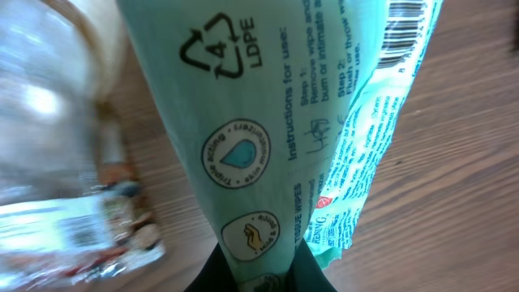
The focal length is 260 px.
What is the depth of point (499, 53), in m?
0.16
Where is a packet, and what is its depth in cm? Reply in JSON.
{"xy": [280, 86], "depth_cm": 5.8}
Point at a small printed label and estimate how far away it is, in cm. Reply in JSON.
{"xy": [251, 232], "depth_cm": 6.3}
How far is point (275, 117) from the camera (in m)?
0.06
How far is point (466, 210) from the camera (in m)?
0.21
